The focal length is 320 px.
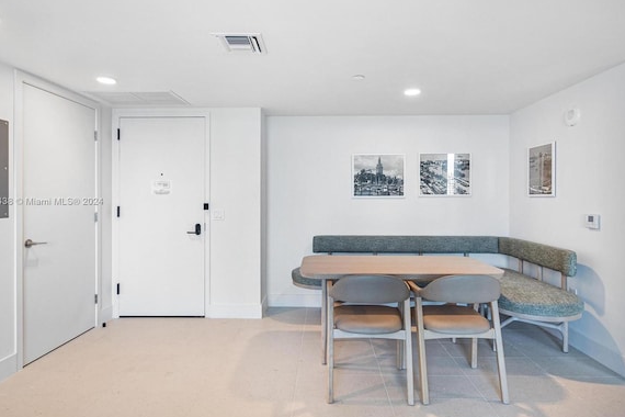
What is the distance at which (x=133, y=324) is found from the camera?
12.0 feet

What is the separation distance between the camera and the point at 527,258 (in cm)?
350

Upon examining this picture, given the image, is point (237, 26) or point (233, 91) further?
point (233, 91)

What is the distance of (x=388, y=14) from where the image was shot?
70.6 inches

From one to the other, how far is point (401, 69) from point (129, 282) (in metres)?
3.76

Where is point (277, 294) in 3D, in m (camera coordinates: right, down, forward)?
(-0.46, 1.14, 4.26)

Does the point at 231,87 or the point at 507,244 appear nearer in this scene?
the point at 231,87

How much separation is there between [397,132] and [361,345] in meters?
2.63

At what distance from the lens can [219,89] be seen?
309 cm

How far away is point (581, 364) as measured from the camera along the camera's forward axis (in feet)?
9.06

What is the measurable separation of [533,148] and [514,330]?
2.05 metres

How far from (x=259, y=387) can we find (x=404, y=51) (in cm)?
269

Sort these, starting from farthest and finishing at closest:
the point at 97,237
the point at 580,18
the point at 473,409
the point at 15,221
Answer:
the point at 97,237
the point at 15,221
the point at 473,409
the point at 580,18

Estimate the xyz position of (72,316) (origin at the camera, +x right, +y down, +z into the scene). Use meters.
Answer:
(-2.41, 1.09, 3.24)

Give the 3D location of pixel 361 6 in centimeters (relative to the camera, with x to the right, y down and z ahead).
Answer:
(27, -111, 171)

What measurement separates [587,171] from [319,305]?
3209mm

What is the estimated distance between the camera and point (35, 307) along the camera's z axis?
9.26 feet

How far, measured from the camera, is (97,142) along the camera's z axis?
3530mm

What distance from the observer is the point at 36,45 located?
7.19 feet

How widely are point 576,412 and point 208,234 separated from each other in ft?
11.8

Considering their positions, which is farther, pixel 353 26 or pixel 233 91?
pixel 233 91

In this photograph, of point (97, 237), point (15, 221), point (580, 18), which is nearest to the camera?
point (580, 18)

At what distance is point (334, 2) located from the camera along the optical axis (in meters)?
1.69
